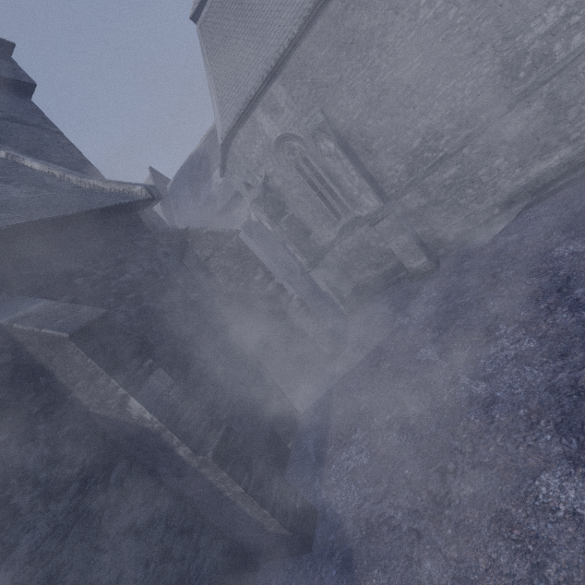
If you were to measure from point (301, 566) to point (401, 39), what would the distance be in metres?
11.5

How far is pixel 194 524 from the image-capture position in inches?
185

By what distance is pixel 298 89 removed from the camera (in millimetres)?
9010

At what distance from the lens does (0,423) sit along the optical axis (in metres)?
3.74

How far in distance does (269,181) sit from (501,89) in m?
6.95

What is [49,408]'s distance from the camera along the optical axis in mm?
4179

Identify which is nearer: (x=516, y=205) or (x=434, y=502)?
(x=434, y=502)

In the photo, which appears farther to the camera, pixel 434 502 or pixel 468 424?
pixel 468 424

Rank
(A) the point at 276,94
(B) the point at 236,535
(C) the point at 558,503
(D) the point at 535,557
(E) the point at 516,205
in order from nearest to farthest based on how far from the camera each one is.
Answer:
(D) the point at 535,557 < (C) the point at 558,503 < (B) the point at 236,535 < (E) the point at 516,205 < (A) the point at 276,94

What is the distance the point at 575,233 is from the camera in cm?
595

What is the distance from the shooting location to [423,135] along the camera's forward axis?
849 cm

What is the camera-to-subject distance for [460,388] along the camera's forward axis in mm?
4982

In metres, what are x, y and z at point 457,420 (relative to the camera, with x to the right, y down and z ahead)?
(2.55, 1.98, 4.58)

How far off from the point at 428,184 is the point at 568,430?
24.1 feet

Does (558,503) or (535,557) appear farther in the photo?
(558,503)

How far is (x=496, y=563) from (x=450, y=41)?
10.1m

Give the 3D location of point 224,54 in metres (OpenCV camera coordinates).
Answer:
(-2.47, -8.63, 10.72)

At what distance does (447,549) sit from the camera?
11.1ft

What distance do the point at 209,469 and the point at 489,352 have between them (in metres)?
4.96

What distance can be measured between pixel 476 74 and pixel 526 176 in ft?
9.77

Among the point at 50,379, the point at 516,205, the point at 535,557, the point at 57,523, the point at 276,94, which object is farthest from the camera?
the point at 276,94

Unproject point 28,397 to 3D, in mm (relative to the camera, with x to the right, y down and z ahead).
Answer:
(-3667, 1453, 4080)

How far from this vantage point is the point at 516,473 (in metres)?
3.49
